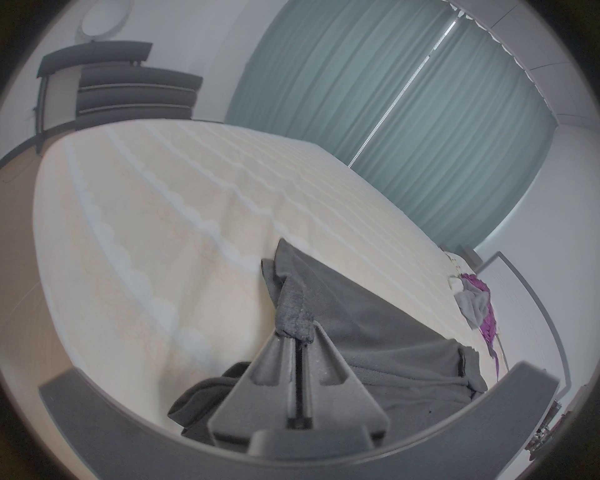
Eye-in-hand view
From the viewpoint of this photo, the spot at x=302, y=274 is 0.142 meters away.
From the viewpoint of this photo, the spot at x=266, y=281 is 0.130 meters away.
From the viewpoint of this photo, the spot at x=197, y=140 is 0.256 meters away.
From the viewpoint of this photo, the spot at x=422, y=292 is 0.305 meters away.
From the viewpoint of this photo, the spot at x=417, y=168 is 1.239 meters away.
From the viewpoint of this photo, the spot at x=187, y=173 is 0.176 meters away.
